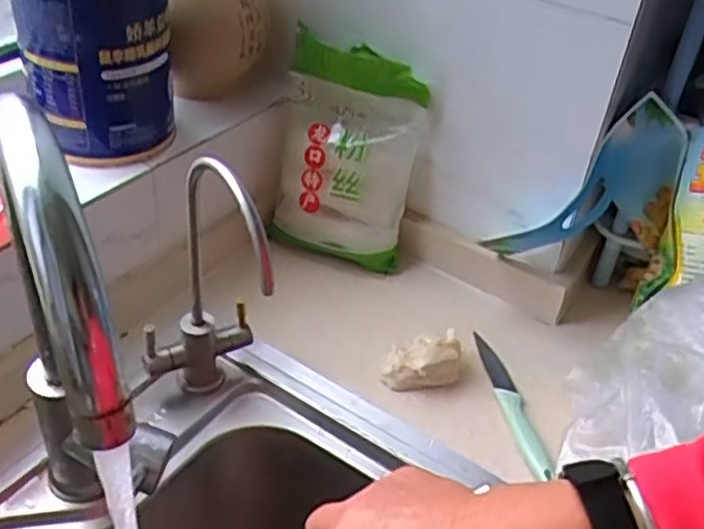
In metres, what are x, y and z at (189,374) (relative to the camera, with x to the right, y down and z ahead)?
(-0.141, 0.096, 0.645)

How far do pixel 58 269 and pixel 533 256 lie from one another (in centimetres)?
54.1

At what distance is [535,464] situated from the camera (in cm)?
61.0

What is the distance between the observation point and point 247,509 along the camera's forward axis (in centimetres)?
68.6

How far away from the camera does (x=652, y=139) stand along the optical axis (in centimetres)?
67.5

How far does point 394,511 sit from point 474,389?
30.2 centimetres

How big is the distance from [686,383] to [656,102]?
0.867 ft

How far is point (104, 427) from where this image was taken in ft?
0.947

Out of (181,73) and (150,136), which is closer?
(150,136)

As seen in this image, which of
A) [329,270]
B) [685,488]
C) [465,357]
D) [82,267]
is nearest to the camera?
[82,267]

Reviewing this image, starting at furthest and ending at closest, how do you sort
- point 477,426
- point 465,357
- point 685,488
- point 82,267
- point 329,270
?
1. point 329,270
2. point 465,357
3. point 477,426
4. point 685,488
5. point 82,267

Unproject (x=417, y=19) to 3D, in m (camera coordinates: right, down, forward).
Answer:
(0.064, -0.242, 0.733)

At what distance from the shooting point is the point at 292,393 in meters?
0.657

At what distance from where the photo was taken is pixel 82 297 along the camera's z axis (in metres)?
0.283

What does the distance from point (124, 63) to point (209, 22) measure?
0.142 meters

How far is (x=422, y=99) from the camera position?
71.6 centimetres

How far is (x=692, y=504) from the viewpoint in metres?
0.339

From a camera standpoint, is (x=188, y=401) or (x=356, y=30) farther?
(x=356, y=30)

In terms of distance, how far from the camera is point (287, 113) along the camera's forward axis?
0.767 m

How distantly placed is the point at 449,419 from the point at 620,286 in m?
0.277

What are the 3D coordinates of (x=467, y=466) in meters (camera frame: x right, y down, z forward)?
(0.095, 0.166, 0.612)

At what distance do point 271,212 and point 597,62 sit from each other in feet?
1.169
